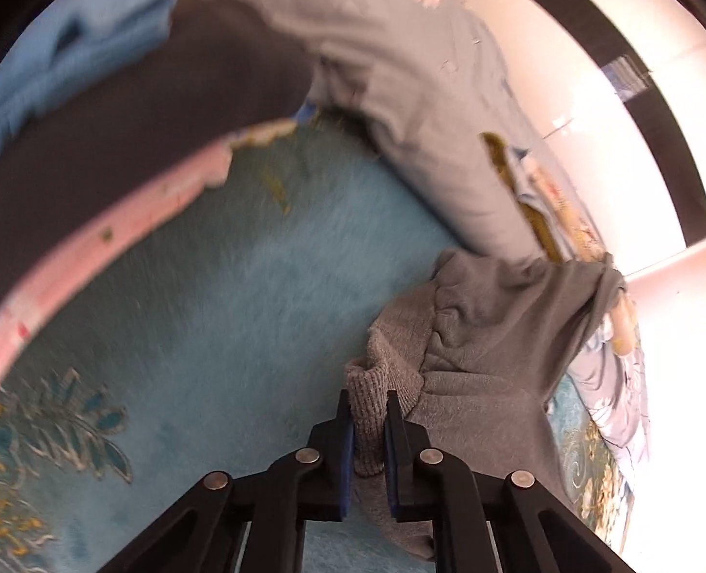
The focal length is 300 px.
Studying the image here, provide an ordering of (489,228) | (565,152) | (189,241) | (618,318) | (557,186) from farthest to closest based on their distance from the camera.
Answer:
(565,152) > (557,186) > (618,318) > (489,228) > (189,241)

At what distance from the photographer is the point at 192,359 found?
0.539 feet

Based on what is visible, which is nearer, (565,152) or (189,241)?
(189,241)

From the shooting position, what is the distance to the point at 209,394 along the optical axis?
16.1 centimetres

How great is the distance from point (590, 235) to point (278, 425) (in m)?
0.661

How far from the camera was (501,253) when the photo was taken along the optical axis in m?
0.331

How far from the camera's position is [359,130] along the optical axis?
0.347m

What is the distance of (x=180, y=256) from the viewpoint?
18.5 centimetres

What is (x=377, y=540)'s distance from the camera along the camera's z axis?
0.165 m

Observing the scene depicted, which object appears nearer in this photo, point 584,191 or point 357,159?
point 357,159

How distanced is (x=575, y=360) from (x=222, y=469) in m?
0.501

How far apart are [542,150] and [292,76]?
105.6 cm

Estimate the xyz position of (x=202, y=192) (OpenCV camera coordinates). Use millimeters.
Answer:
(-121, -79, 212)

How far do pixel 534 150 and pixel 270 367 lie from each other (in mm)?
997

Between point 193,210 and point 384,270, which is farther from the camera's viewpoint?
point 384,270

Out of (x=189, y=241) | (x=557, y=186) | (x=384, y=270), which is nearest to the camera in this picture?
(x=189, y=241)

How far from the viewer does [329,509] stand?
58 millimetres

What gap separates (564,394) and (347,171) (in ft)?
1.513

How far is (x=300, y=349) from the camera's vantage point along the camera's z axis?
205mm

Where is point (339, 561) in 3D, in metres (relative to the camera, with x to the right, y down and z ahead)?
(-0.011, 0.192, 0.145)

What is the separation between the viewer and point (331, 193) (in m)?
0.279

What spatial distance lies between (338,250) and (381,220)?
6.8 cm

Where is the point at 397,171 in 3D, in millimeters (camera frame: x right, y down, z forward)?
(53, -142, 346)
